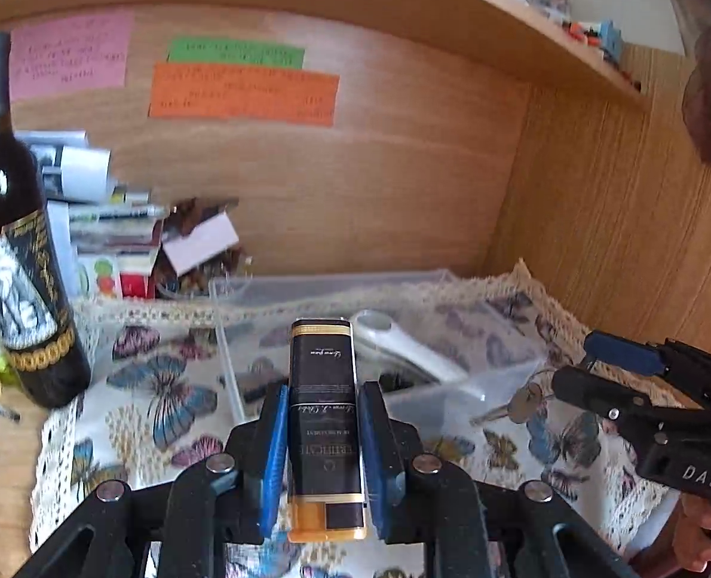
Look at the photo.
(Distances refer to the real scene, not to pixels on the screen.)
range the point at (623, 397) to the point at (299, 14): 42 cm
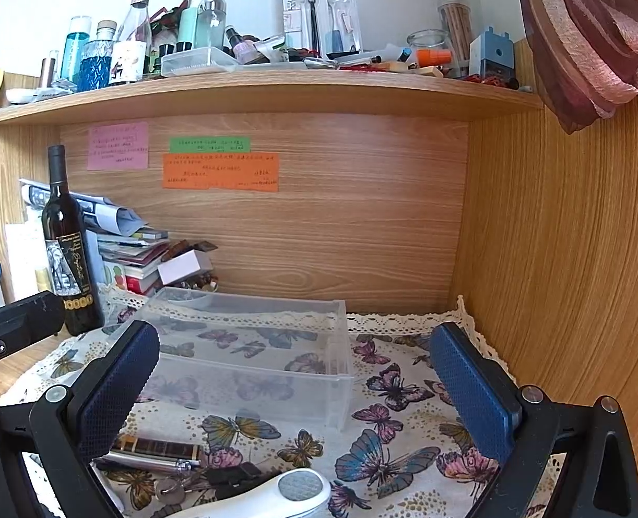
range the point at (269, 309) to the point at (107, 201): 29 cm
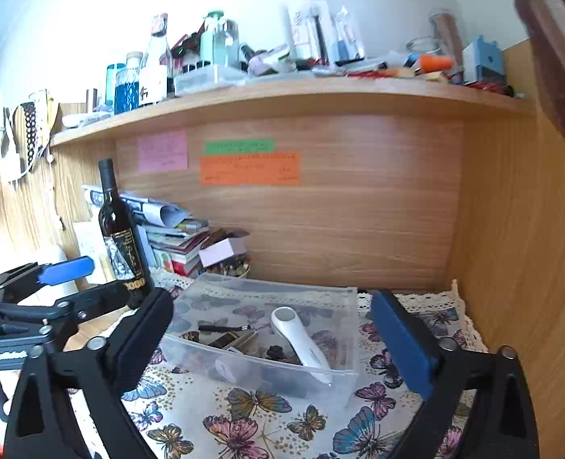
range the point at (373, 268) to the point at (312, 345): 23 cm
